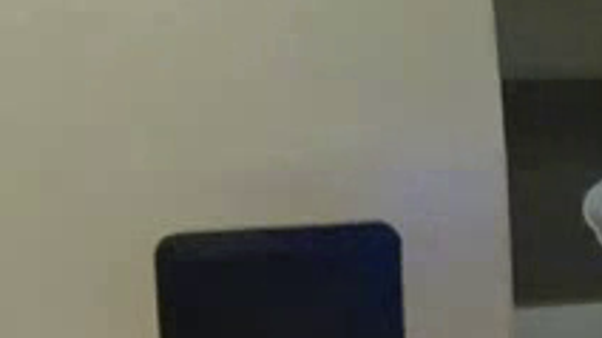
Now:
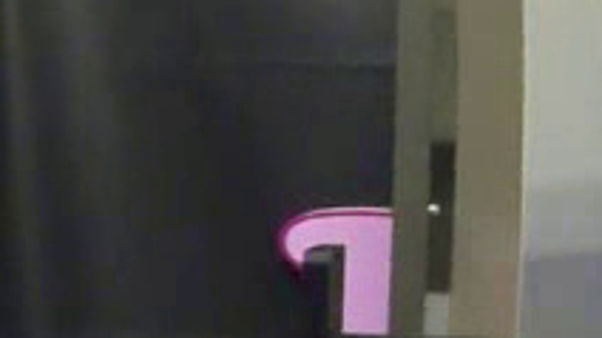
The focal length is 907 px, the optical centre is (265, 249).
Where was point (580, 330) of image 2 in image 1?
moved
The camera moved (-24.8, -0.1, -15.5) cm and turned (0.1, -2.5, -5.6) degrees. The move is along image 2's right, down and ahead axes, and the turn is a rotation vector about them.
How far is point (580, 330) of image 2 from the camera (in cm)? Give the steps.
Same point in image 1: it moved, so can't triangulate
Depth by eye ≈ 11.9 cm
